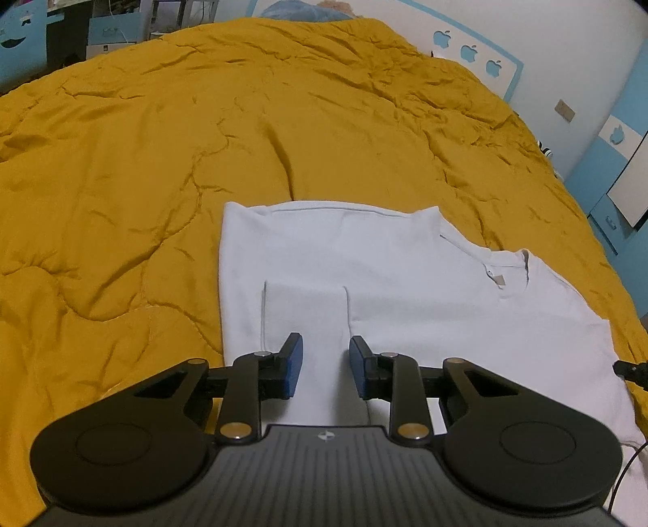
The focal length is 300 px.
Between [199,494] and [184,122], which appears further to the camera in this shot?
[184,122]

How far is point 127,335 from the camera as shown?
139 mm

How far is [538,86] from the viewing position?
1238mm

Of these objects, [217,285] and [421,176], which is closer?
[217,285]

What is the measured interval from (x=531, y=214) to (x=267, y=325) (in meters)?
0.538

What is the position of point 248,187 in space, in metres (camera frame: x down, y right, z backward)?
(-0.073, -0.069, -0.257)

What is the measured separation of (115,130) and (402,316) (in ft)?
1.121

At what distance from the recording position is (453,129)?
2.227 feet

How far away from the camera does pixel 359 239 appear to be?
0.241m

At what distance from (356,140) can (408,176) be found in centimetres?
9.4

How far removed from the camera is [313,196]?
0.274m

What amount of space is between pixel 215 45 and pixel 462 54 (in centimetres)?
135.9

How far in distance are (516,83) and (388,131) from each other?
1531 millimetres

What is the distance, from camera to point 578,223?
629 mm

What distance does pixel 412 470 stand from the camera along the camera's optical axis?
0.158 ft

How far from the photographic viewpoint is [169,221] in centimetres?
20.3

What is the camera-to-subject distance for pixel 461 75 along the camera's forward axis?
103.1 cm

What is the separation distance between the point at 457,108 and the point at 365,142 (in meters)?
0.787

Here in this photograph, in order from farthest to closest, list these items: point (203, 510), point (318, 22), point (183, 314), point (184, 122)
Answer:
point (318, 22), point (184, 122), point (183, 314), point (203, 510)

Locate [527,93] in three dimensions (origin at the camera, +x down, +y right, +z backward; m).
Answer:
(-1.069, 1.232, -1.295)

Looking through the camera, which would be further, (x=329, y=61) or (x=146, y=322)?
(x=329, y=61)

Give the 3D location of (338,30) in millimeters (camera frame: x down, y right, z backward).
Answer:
(-940, 53, -912)

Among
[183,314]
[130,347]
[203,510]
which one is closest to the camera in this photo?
[203,510]
